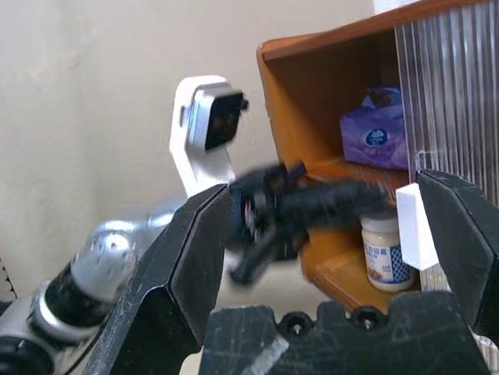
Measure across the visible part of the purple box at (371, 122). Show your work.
Real span ≈ 9.0 cm
Opposite edges: (369, 92), (376, 166)
Apparent span = √((376 − 369)² + (166 − 92)²) = 74 px
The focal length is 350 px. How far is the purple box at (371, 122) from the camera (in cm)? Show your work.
Distance = focal length × real span / apparent span = 350 × 9.0 / 74 = 42.6 cm
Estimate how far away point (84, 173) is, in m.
0.77
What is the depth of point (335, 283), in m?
0.44
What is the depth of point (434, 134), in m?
0.24
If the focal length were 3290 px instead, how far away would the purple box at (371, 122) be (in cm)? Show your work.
Distance = focal length × real span / apparent span = 3290 × 9.0 / 74 = 400.1 cm
